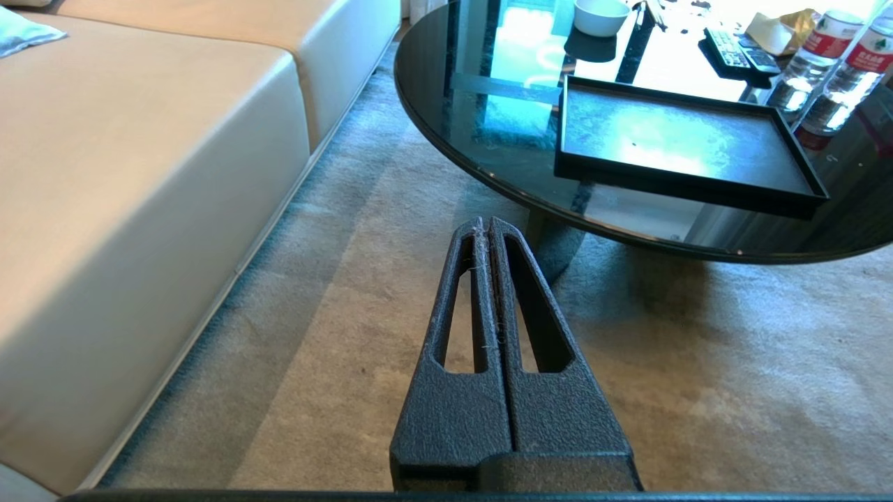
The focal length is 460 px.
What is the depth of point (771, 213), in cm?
60.3
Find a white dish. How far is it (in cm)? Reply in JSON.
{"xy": [603, 21], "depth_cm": 94.8}
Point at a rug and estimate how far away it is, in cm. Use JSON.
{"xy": [739, 351], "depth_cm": 96.6}
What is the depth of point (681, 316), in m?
1.018
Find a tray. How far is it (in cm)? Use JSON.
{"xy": [668, 143], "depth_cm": 68.6}
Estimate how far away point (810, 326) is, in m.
1.016
